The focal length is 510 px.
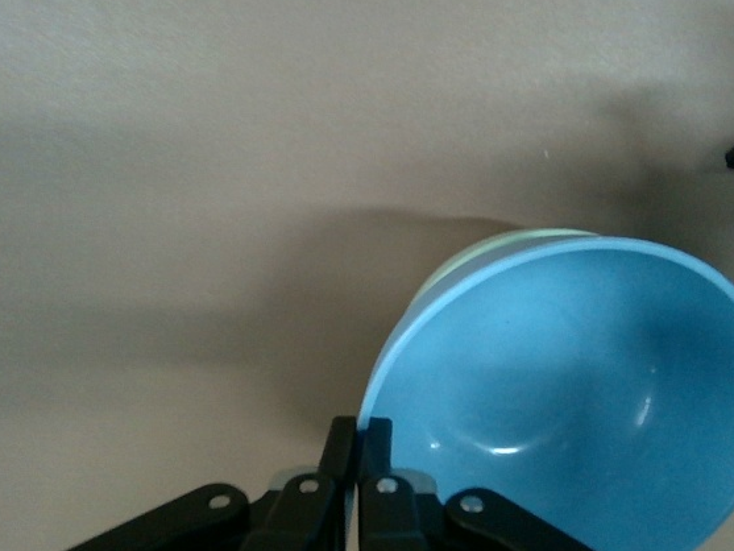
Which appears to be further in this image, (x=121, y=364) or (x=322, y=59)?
(x=121, y=364)

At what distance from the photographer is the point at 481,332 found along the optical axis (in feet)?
0.645

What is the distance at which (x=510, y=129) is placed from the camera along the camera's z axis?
24.0cm

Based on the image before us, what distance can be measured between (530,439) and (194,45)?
222mm

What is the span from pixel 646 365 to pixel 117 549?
0.182 metres

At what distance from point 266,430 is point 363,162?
0.506ft

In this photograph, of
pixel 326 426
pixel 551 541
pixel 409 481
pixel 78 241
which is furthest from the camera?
pixel 326 426

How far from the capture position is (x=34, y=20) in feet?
0.725

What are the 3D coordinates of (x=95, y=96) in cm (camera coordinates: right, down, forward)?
(-12.0, -7.9, 23.0)

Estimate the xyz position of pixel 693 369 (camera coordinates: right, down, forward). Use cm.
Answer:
(11.7, 3.4, 17.6)

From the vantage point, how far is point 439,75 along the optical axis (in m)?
0.232

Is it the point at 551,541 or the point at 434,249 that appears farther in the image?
the point at 434,249

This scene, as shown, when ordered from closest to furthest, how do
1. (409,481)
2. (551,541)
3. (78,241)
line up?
(551,541) → (409,481) → (78,241)

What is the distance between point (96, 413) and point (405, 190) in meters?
0.201

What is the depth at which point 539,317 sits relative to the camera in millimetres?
196

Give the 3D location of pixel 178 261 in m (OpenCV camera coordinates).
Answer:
(-0.092, -0.007, 0.254)

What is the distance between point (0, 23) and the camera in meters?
0.221

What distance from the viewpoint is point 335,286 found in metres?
0.261

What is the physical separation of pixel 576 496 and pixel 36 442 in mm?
273

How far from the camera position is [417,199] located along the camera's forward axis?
24.9 cm

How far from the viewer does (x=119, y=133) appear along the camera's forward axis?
0.236 meters

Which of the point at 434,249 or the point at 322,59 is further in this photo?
the point at 434,249

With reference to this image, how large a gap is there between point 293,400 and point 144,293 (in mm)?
94
